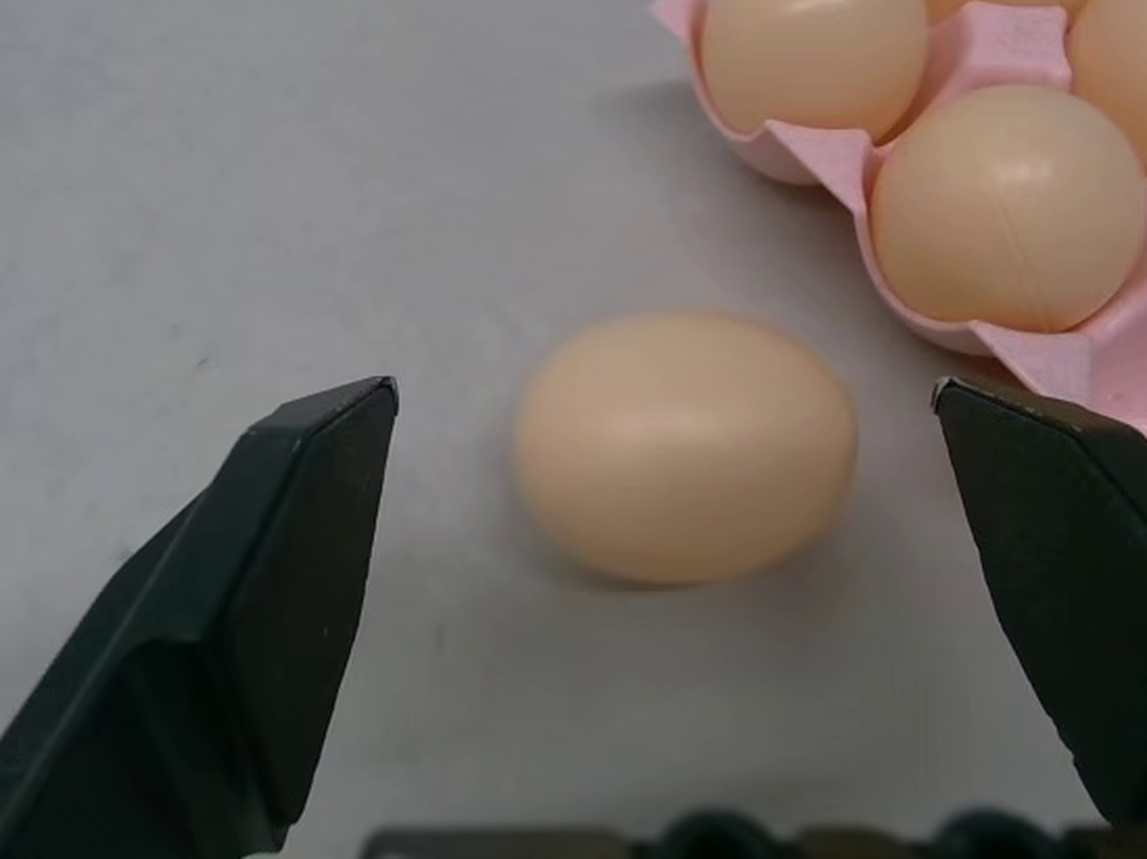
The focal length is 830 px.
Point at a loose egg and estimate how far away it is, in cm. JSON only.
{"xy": [686, 444], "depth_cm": 9.9}
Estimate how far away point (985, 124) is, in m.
0.113
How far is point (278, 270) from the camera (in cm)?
14.7
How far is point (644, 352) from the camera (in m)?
0.104
